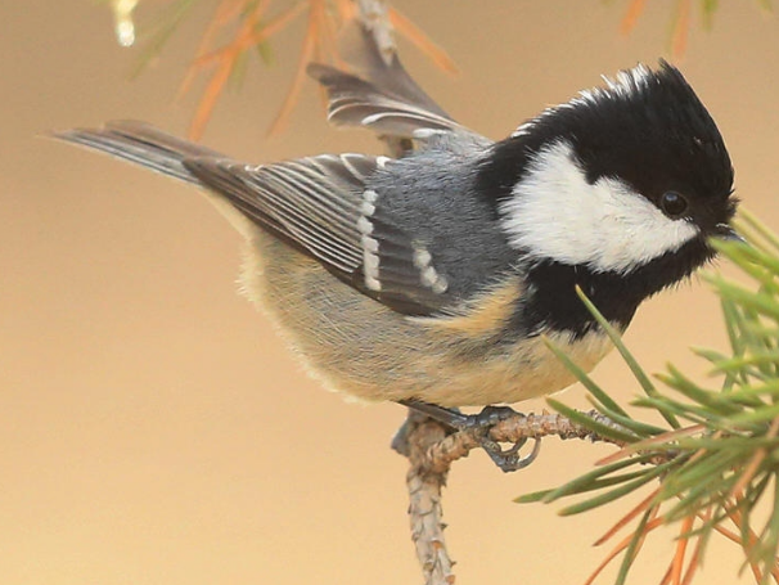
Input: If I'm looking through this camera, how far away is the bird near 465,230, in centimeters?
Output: 29.0 cm
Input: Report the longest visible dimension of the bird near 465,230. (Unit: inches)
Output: 4.2 in
